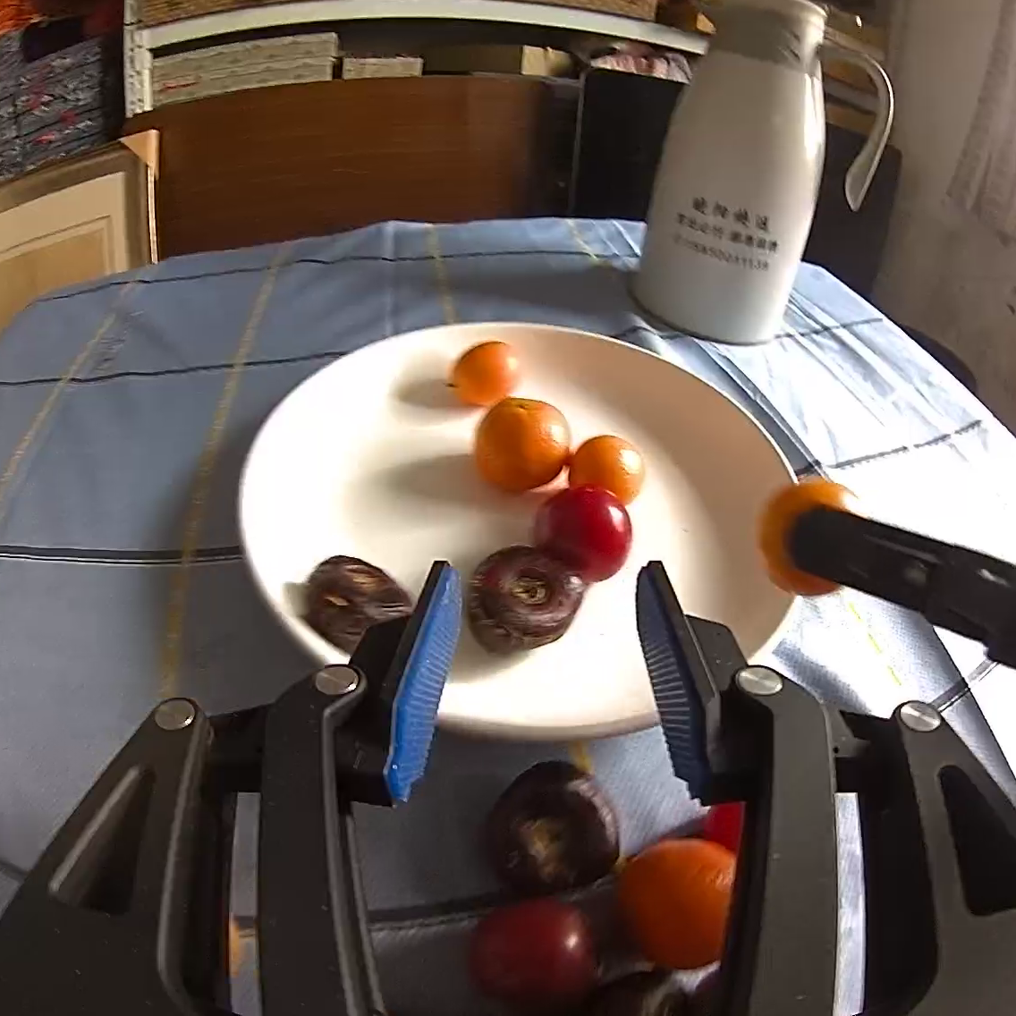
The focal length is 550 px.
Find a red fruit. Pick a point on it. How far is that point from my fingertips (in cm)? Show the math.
Where the fingertips would meet: at (545, 586), depth ≈ 13.1 cm
Red fruit: at (580, 525), depth ≈ 21.3 cm
Forward = object depth − fingertip depth = 21.3 − 13.1 = 8.2 cm
Right of the fingertips ≈ 1.4 cm
Down from the fingertips ≈ -0.3 cm
Total distance = √(forward² + right² + down²) = √(8.2² + 1.4² + (-0.3)²) = 8.3 cm
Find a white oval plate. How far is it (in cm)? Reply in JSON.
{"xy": [362, 464], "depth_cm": 26.8}
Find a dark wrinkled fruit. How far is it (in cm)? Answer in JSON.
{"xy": [551, 832], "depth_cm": 13.8}
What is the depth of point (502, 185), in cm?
108.0
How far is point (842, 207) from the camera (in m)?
1.186
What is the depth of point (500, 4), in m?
0.846
